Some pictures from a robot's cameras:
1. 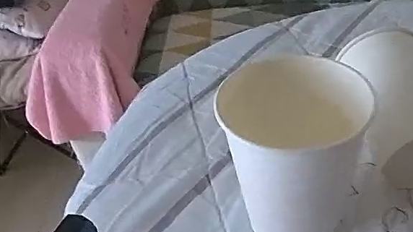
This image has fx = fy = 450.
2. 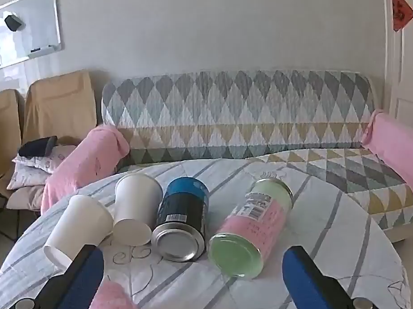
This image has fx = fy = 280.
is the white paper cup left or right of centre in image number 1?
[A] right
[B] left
A
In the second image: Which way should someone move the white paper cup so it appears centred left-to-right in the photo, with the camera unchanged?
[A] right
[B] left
A
